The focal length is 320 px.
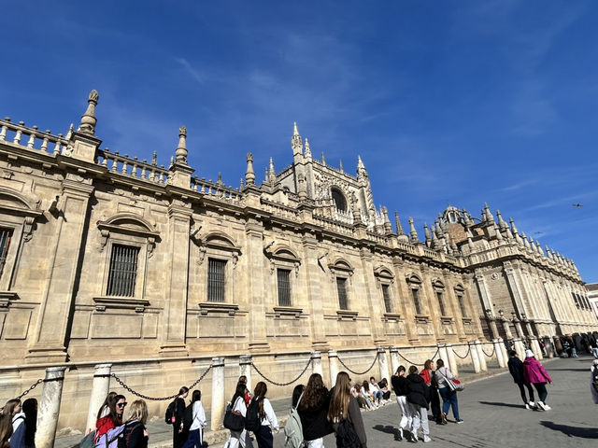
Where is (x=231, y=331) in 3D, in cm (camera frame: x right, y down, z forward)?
(-284, 453, 1356)

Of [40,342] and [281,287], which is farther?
[281,287]

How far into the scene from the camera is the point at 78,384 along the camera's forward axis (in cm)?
956

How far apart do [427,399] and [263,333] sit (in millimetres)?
7456

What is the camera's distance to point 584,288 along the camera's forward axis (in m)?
54.0

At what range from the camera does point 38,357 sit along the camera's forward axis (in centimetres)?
905

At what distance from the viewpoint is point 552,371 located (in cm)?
1789

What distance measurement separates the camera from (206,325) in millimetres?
13000

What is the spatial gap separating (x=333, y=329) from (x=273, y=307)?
13.5ft

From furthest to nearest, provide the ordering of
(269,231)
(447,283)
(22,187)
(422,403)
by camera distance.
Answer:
(447,283)
(269,231)
(22,187)
(422,403)

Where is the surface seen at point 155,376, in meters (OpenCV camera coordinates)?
(-4.79, 5.10, 10.80)

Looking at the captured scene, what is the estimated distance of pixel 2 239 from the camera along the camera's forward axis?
32.3ft

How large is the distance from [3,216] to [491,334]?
33.4 metres

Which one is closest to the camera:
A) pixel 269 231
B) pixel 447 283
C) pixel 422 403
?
pixel 422 403

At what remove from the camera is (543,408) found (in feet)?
29.6

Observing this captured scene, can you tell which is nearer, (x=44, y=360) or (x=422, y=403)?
(x=422, y=403)

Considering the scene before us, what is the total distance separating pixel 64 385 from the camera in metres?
9.33

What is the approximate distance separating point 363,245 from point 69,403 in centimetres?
1643

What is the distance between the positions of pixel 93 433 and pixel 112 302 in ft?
25.2

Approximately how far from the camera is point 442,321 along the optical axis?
25000 millimetres

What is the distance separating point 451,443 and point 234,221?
38.3 ft

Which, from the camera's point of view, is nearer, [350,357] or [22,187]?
[22,187]

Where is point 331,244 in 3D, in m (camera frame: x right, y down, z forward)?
(1.95, 1.22, 19.56)
